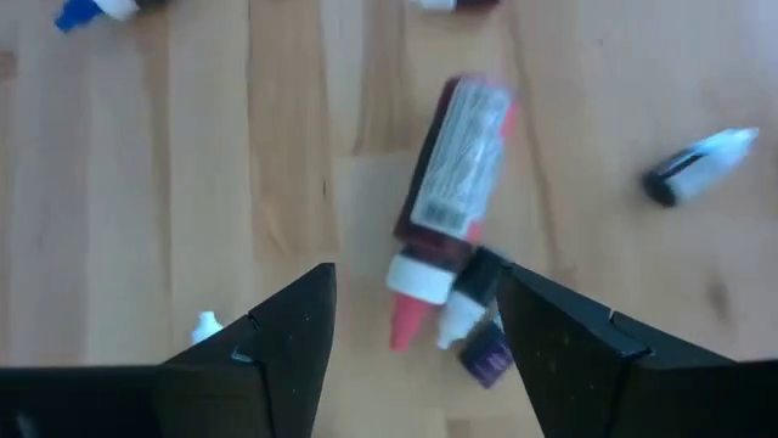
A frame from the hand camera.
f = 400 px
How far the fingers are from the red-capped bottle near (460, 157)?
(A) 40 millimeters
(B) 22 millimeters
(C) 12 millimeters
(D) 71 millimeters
D
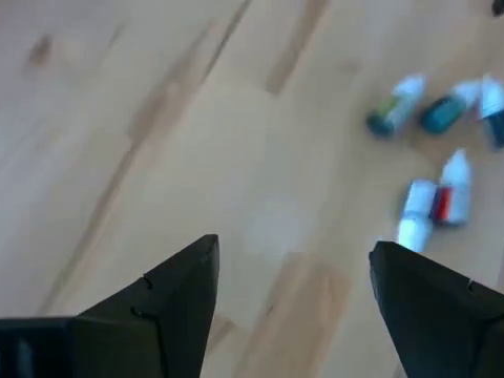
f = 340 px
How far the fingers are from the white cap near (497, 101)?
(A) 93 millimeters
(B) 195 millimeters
B
